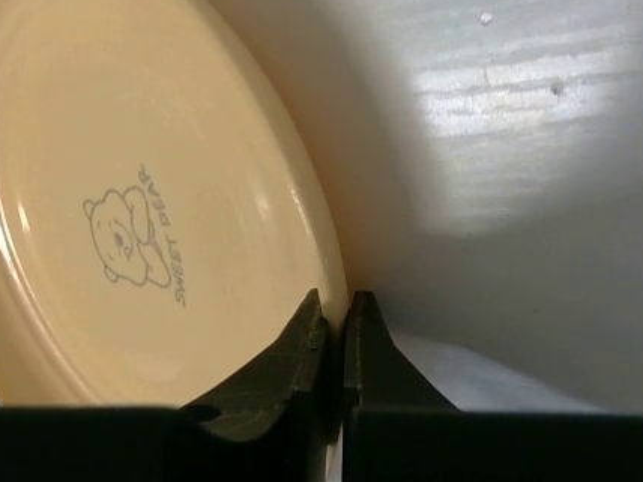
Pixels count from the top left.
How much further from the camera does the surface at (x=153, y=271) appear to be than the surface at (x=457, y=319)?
about 61 millimetres
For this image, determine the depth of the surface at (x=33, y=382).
about 245 millimetres
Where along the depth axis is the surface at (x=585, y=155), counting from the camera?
about 98 millimetres
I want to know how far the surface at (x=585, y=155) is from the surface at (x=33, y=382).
about 229 millimetres
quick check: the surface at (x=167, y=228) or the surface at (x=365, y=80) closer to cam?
the surface at (x=365, y=80)
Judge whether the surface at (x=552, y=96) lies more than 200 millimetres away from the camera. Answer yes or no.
no
